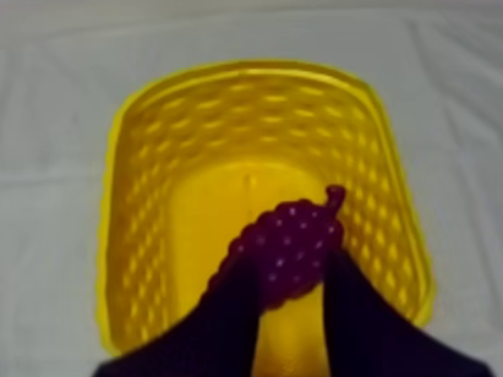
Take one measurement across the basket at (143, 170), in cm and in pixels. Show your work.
Real size ≈ 18.3 cm
Opposite edges: (99, 214), (408, 186)
Size in pixels = √((408 − 99)² + (214 − 186)²) = 310 px
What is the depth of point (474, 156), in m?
0.42
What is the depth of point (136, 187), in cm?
31.4
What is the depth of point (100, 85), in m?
0.44
